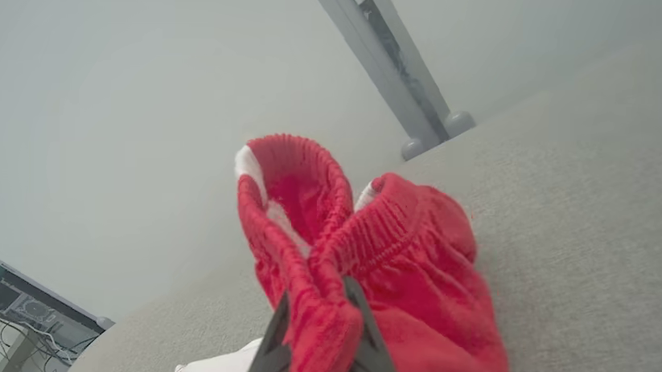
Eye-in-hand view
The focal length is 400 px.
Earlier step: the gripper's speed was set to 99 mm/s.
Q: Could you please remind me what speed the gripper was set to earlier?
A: 99 mm/s
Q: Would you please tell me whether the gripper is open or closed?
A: Closed on some fabric
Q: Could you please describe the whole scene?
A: A gripper is holding a red garment with white parts and a gathered elastic edge, above a plain grey surface. Behind it is a pale, blank background with a grey metal-looking post near the top. Some dark equipment and loose cables can be seen at the lower left.
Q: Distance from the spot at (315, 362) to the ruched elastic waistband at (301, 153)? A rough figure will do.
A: Approximately 8 centimetres
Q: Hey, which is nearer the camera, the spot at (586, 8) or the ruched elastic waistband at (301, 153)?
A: The ruched elastic waistband at (301, 153)
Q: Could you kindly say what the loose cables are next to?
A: The loose cables are next to some dark equipment at the lower left.
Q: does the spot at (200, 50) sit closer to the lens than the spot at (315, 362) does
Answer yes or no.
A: No
